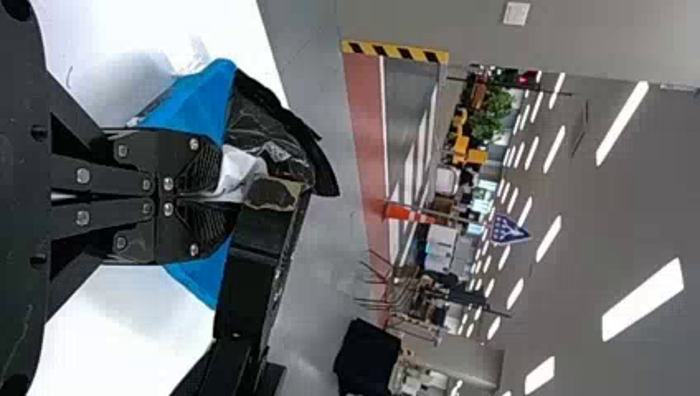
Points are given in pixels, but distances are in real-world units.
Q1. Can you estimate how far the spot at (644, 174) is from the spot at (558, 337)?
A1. 2.34 m

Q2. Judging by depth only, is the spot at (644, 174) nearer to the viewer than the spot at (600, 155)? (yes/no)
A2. yes

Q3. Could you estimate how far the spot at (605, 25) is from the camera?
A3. 1.95 m

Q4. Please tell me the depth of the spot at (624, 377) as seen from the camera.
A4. 3.06 m

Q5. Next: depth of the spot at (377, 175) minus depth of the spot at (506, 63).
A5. 2.20 m

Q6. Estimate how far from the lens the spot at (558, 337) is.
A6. 4.60 m

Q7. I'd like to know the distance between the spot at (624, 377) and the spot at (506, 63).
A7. 2.89 m

